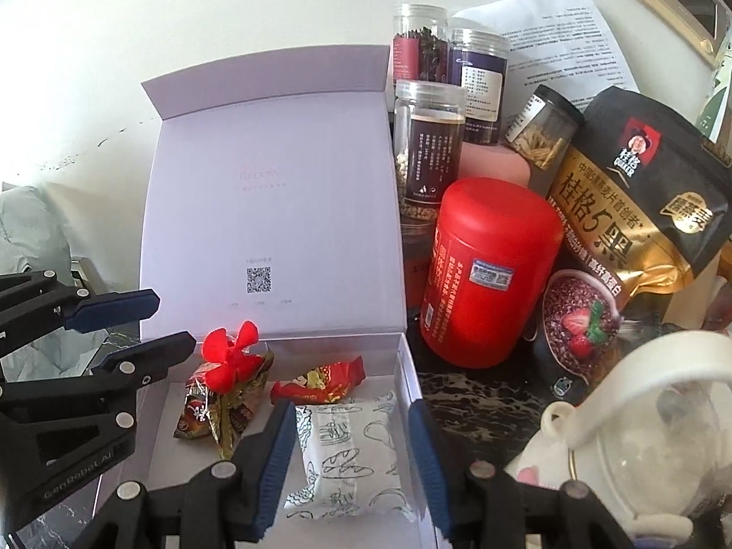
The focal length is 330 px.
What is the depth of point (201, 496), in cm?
6.5
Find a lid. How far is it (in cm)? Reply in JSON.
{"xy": [542, 90], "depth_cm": 22.0}
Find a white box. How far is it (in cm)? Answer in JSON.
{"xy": [272, 167], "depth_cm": 24.8}
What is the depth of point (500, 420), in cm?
25.6
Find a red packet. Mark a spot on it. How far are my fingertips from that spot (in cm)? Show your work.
Where the fingertips would meet: at (353, 412), depth ~ 12.9 cm
Red packet: at (322, 384), depth ~ 24.6 cm
Ahead = object depth - fingertip depth = 24.6 - 12.9 = 11.7 cm
Right of the fingertips ~ -2.2 cm
Down from the fingertips ~ 1.1 cm
Distance = sqrt(ahead**2 + right**2 + down**2) = sqrt(11.7**2 + (-2.2)**2 + 1.1**2) = 12.0 cm
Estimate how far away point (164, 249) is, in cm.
24.3
